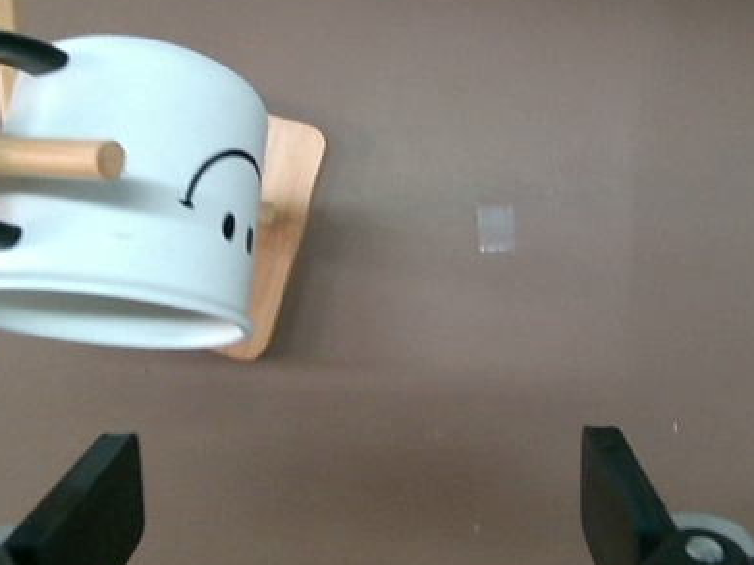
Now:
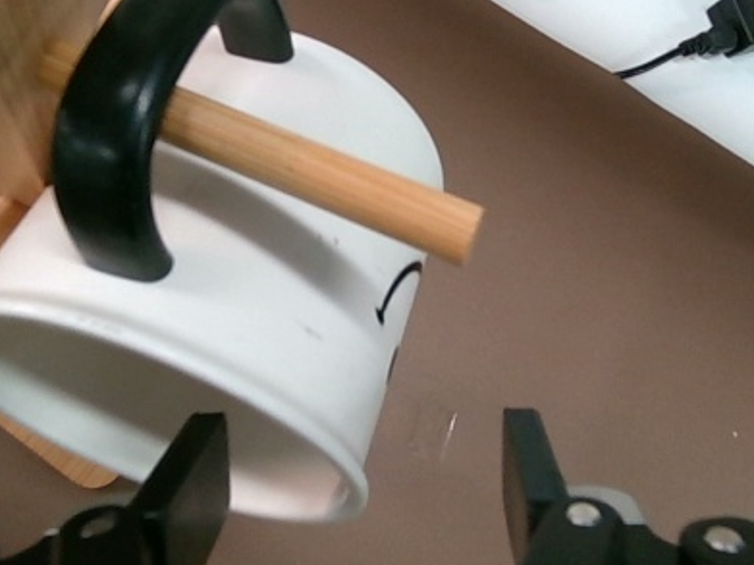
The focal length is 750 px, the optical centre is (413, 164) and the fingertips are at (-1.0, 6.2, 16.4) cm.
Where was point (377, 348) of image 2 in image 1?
[190, 225]
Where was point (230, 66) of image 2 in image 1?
[36, 85]
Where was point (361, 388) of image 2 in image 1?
[184, 255]
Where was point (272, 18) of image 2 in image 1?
[19, 46]
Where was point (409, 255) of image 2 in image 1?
[207, 153]
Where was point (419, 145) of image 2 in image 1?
[184, 76]
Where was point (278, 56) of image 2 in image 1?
[58, 65]
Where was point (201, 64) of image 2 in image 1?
[19, 94]
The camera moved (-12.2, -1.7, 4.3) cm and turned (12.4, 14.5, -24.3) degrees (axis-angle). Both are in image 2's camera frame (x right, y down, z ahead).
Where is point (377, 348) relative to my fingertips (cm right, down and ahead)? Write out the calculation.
In image 1: (190, 225)
Lens distortion: small
Corrected for the turn = (190, 225) rotated by (-12.4, -14.5, 24.3) degrees = (-88, 249)
Shift in x = -88 - 377 = -465 px
Pixels from centre = -88 - 413 = -501 px
Depth = (focal length * move right - pixels from centre * move ahead) / shift = (750 * (-12.2) - (-501) * 4.3) / (-465) = (-9150 - (-2154.3)) / (-465) = -6995.7 / (-465) = 15.0 cm
Right of the camera = (x - centre x) * depth / focal length = (377 - 413) * 15.0 / 750 = -0.7 cm
Down from the camera = (y - centre y) * depth / focal length = (348 - 164) * 15.0 / 750 = 3.7 cm
From the fingertips = (right, down, depth) - fingertips = (-0.7, 3.7, 15.0) - (-1.0, 6.2, 16.4) = (0.3, -2.5, -1.4) cm
Is that point where the fingertips would close? no
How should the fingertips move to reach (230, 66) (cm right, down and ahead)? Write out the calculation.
In image 1: (36, 85)
Lens distortion: small
Corrected for the turn = (36, 85) rotated by (-12.4, -14.5, 24.3) degrees = (-178, 30)
Shift in x = -178 - 230 = -408 px
Pixels from centre = -178 - 413 = -591 px
Depth = (focal length * move right - pixels from centre * move ahead) / shift = (750 * (-12.2) - (-591) * 4.3) / (-408) = (-9150 - (-2541.3)) / (-408) = -6608.7 / (-408) = 16.2 cm
Right of the camera = (x - centre x) * depth / focal length = (230 - 413) * 16.2 / 750 = -4.0 cm
Down from the camera = (y - centre y) * depth / focal length = (66 - 164) * 16.2 / 750 = -2.1 cm
From the fingertips = (right, down, depth) - fingertips = (-4.0, -2.1, 16.2) - (-1.0, 6.2, 16.4) = (-3.0, -8.3, -0.2) cm
Is that point where the fingertips would close? no
